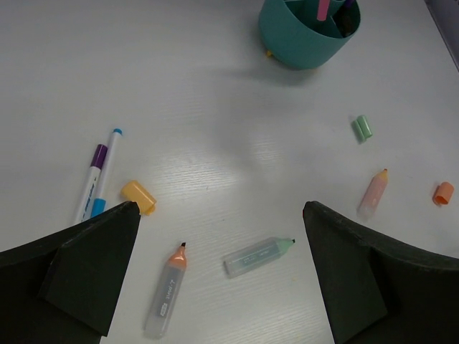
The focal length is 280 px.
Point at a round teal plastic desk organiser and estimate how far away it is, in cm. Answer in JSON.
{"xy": [303, 42], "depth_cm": 41.4}
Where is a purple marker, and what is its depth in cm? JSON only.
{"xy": [101, 150], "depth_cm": 33.7}
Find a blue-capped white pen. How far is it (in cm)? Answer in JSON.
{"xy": [99, 201], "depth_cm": 32.0}
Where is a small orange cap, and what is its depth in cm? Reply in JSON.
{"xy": [443, 193], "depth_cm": 49.8}
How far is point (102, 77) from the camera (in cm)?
37.2
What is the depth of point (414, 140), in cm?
53.5
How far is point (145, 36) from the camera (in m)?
0.412
